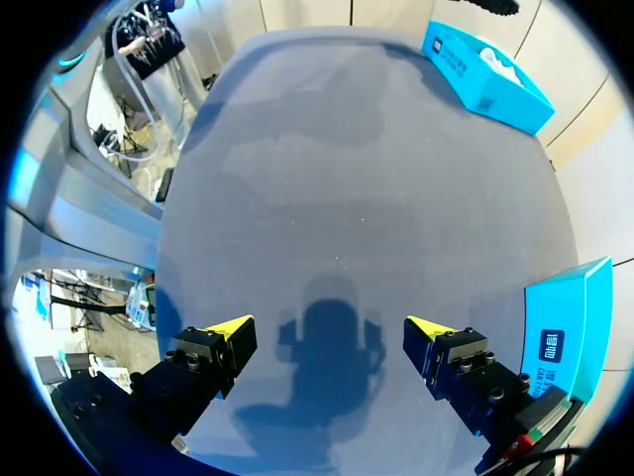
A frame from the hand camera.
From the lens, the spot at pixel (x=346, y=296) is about 25.5 cm away.
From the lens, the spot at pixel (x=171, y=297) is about 25.3 cm away.
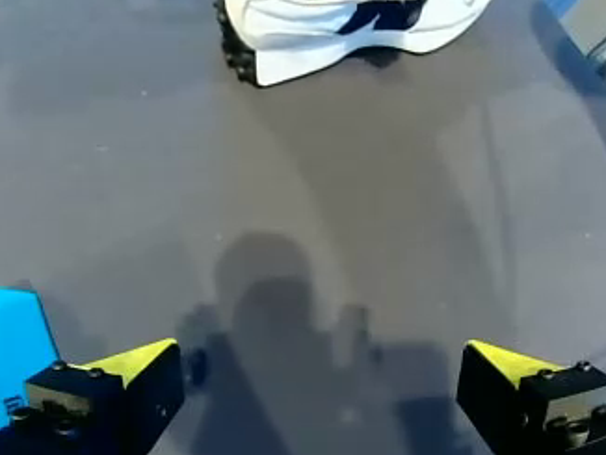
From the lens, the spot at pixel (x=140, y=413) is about 8.3 cm away.
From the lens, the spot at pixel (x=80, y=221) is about 28.9 cm away.
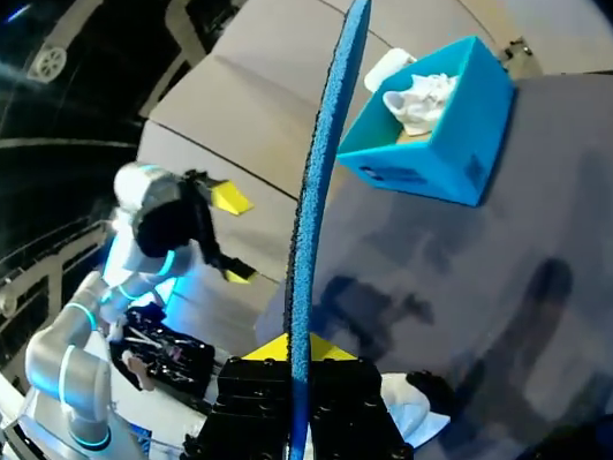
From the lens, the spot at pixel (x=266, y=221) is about 169.7 cm away.
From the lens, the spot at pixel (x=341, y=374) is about 7.4 cm away.
